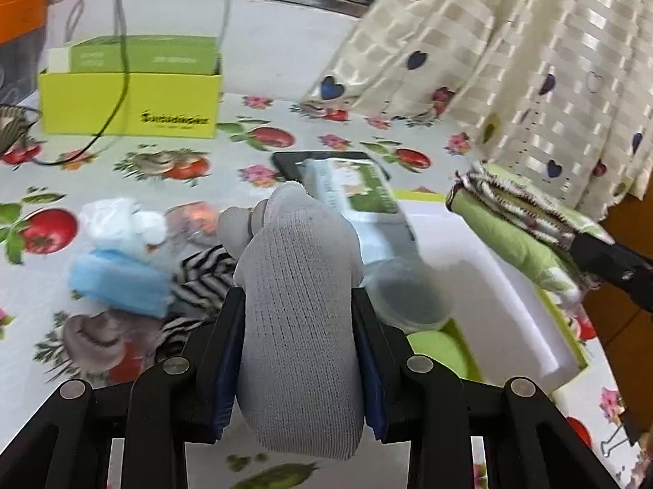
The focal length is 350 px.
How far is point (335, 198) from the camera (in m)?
0.316
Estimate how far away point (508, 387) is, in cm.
6.4
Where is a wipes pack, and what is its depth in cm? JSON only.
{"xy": [353, 196], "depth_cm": 32.0}
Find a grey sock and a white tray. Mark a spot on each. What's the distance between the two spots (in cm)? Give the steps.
Grey sock: at (296, 317), depth ≈ 8.4 cm
White tray: at (511, 281), depth ≈ 35.6 cm
Gap in the image plane ≈ 26.9 cm
Depth gap = 35.6 − 8.4 = 27.2 cm
Distance = √(gap in the image plane² + depth gap²) = √(26.9² + 27.2²) = 38.3 cm
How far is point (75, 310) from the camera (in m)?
0.233
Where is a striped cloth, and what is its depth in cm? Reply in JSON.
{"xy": [195, 281], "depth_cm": 24.7}
